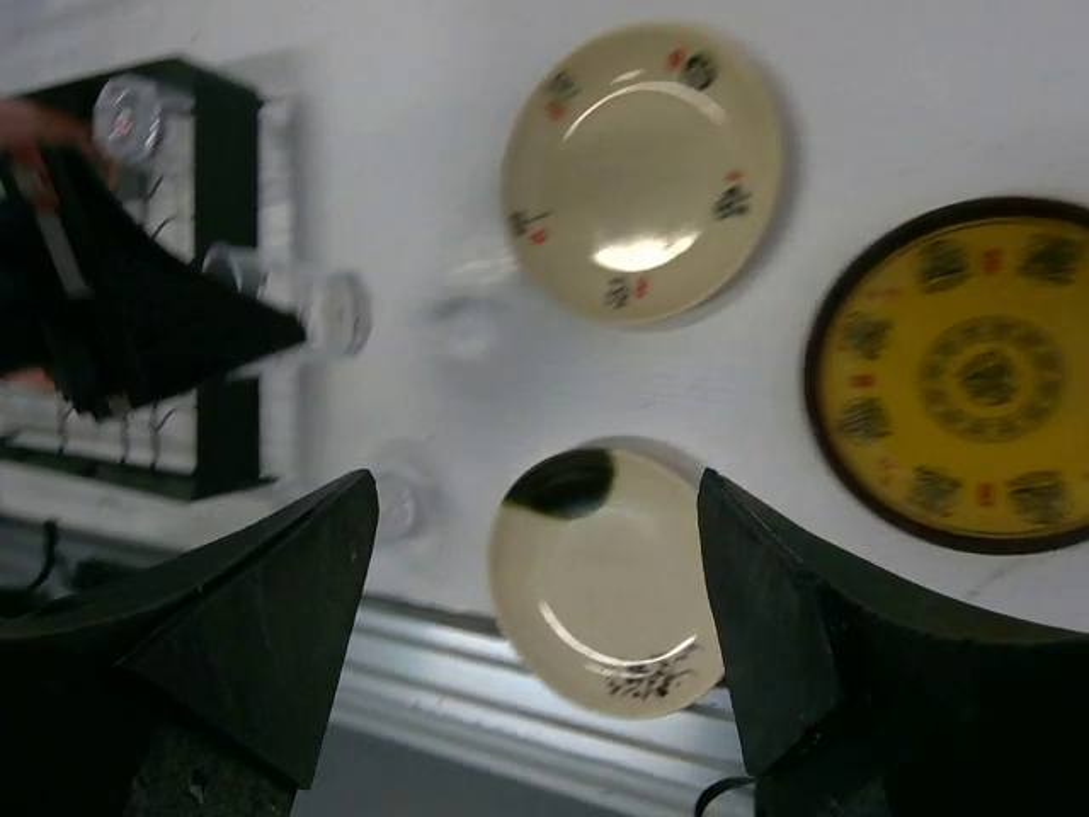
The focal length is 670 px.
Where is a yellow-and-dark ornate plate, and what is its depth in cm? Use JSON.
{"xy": [946, 358], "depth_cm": 29.8}
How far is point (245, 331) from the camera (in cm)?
30.0
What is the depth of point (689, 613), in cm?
36.0
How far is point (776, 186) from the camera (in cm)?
31.6
